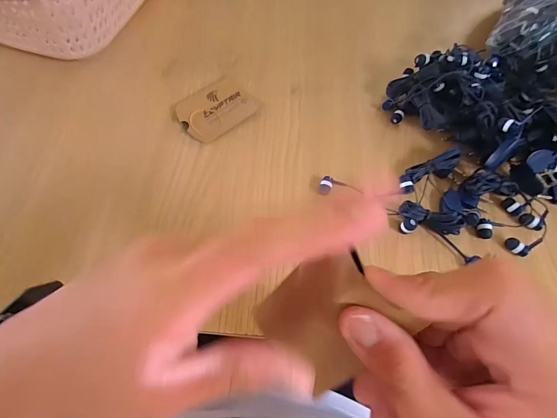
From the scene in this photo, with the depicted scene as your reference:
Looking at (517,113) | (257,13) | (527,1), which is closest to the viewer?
(517,113)

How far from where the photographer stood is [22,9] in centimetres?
28.5

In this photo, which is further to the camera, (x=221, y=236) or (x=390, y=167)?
(x=390, y=167)

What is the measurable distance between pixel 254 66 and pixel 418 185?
23.2 cm

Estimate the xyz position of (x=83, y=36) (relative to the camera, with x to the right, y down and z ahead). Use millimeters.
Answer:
(-214, -189, 330)

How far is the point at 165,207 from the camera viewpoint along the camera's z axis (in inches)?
11.66

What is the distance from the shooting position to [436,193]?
0.329m

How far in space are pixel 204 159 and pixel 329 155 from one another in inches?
5.23

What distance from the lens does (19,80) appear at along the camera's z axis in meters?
0.350

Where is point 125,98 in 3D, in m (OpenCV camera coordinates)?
(-0.176, -0.128, 0.350)

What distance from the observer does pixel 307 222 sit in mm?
305

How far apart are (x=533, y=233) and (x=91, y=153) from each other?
443mm

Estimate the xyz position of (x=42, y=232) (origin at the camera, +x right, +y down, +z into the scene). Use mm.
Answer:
(-215, 21, 272)

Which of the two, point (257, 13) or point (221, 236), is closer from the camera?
point (221, 236)

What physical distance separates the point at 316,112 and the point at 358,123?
0.049m

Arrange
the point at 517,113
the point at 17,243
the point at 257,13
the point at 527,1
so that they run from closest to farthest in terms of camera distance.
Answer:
1. the point at 17,243
2. the point at 517,113
3. the point at 527,1
4. the point at 257,13

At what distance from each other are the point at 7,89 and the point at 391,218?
453 mm

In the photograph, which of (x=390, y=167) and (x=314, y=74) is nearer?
(x=390, y=167)

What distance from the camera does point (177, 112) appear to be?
33.8 centimetres

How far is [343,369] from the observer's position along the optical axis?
15.4 cm

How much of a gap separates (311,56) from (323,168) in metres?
0.167

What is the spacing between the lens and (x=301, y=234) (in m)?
0.299

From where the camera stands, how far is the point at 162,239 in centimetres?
28.2
